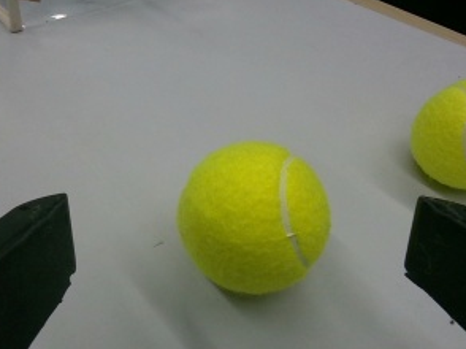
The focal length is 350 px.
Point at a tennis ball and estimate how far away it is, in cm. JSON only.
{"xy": [254, 208], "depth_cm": 12.4}
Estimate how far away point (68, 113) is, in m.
0.245
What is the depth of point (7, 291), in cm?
6.2
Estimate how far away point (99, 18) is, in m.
0.345
